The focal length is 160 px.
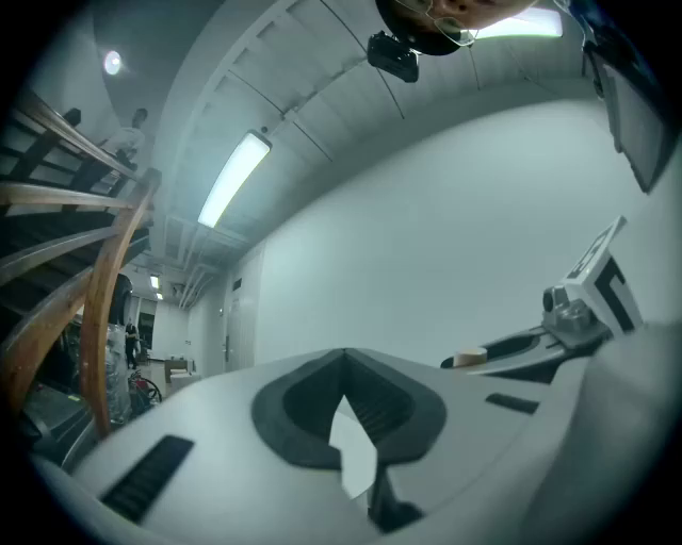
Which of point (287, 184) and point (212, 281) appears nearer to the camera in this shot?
point (287, 184)

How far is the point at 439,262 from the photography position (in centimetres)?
50.8

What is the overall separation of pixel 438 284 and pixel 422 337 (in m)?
0.186

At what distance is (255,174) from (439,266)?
4.522ft

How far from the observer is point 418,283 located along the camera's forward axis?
1.752 feet

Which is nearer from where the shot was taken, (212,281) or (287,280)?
(287,280)

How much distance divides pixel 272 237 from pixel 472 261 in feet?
4.321

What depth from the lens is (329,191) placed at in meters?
0.968

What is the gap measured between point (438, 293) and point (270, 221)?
4.676 feet

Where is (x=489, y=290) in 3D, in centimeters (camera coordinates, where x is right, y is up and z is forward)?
(45.1, -5.6, 39.1)

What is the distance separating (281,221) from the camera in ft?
4.019

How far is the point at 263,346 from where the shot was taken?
0.951 m

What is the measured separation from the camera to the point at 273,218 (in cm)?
134.4

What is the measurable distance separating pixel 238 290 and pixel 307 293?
104.2 centimetres

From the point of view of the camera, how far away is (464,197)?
1.641 feet

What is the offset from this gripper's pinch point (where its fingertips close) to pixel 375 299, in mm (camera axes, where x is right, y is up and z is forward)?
(118, -54, 500)

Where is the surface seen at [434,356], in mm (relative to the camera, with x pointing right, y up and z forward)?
(291, -269, 437)

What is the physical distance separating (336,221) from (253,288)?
902mm

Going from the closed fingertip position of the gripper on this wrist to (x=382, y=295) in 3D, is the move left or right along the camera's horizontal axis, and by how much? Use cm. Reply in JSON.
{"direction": "right", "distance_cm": 14.1}

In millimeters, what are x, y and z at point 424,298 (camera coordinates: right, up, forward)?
(278, -91, 508)

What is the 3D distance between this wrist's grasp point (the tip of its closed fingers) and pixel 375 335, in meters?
0.507

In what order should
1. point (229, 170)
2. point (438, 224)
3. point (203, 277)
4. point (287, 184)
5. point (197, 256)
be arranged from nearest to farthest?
point (438, 224) → point (229, 170) → point (287, 184) → point (197, 256) → point (203, 277)

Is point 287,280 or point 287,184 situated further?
point 287,184

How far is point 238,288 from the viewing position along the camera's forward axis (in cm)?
142.7

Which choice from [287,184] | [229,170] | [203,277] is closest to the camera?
[229,170]

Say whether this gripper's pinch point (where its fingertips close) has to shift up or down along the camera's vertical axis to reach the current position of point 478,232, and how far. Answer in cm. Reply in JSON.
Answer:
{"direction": "up", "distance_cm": 19.0}

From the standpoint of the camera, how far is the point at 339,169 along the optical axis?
38.52 inches
